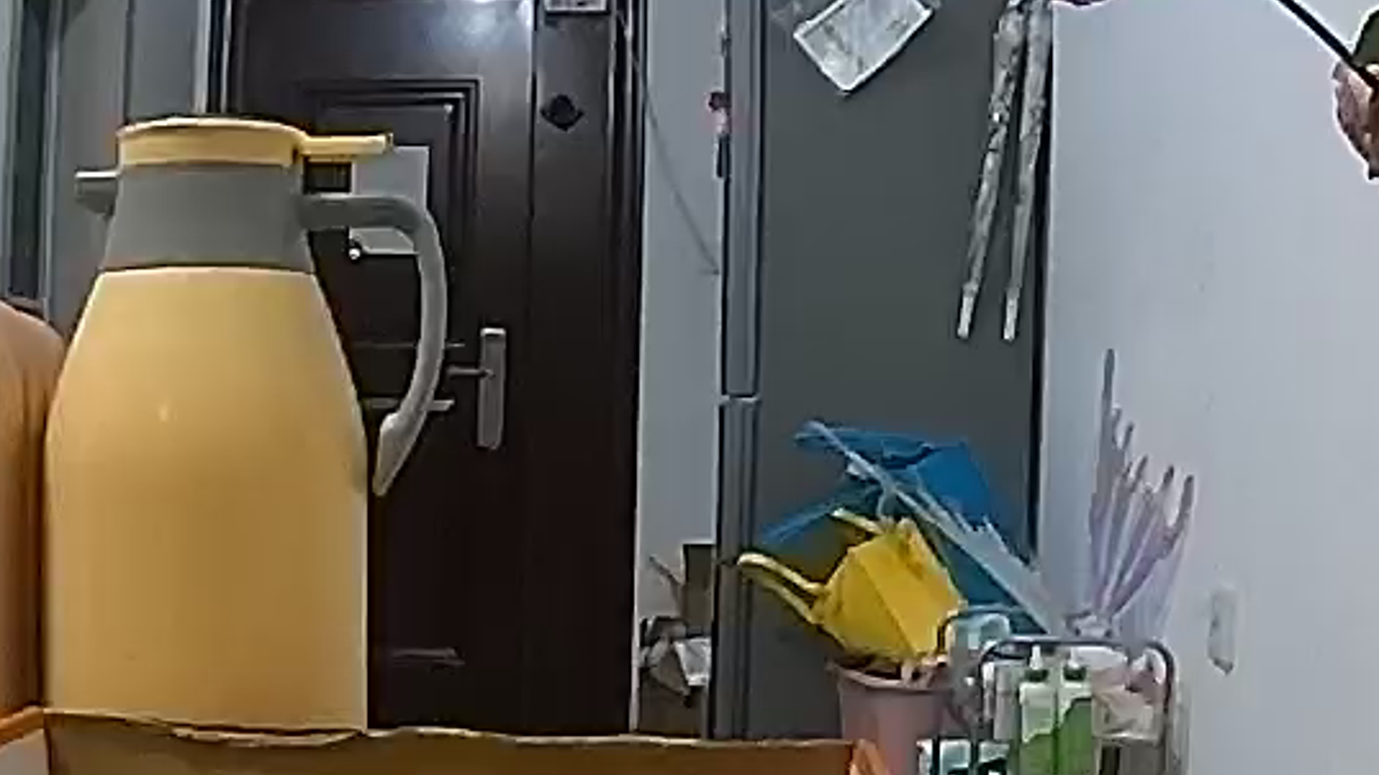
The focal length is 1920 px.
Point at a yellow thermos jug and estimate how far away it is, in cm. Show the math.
Location: (206, 476)
Opposite edges: (194, 721), (285, 128)
Size in pixels = sqrt((285 - 194)^2 + (721 - 128)^2) = 600 px
Real size ≈ 24.9 cm
Depth = focal length * real size / size in pixels = 1920 * 24.9 / 600 = 79.7 cm
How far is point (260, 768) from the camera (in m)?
0.733
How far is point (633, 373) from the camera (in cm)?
489.4
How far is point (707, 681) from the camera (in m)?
3.817
